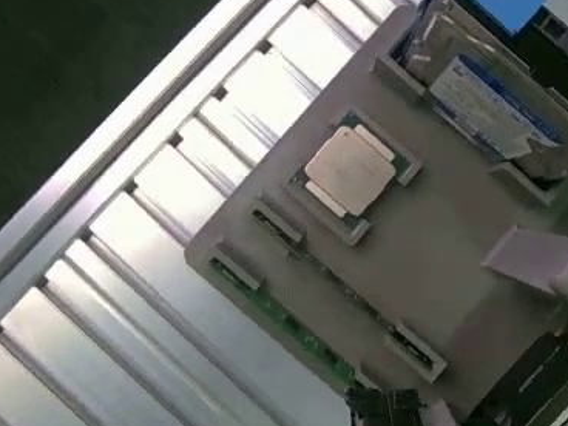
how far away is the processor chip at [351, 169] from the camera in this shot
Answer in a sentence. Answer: Along the camera's viewing axis, the processor chip at [351, 169] is 356mm out.
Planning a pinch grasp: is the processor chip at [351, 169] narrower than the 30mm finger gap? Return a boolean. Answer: false
